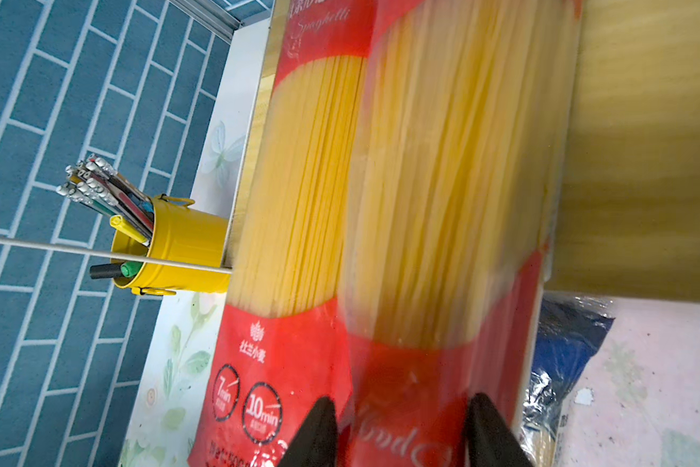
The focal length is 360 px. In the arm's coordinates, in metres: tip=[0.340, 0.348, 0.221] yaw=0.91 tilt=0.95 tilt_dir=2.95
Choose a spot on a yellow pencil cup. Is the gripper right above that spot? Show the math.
Yellow pencil cup: pixel (189, 233)
Where the gripper would land: (391, 407)
Gap right in the picture ~ -0.338 m
Gap up in the picture ~ 0.119 m
Picture right, in the arm's axes = (cos(yaw), sin(yaw)) = (cos(0.91), sin(0.91)) = (0.614, 0.790)
Picture up, in the arm's axes = (-sin(yaw), cos(yaw)) = (-0.790, 0.614)
Move = gap right * picture right + gap up * picture up = -0.338 * (0.614, 0.790) + 0.119 * (-0.790, 0.614) = (-0.302, -0.194) m
Target = tip + move = (0.340, 0.348) + (-0.302, -0.194) = (0.038, 0.154) m
Distance to move = sqrt((-0.302)**2 + (-0.194)**2) = 0.359 m
Lined up (within 0.02 m)? 0.359 >= 0.02, so no
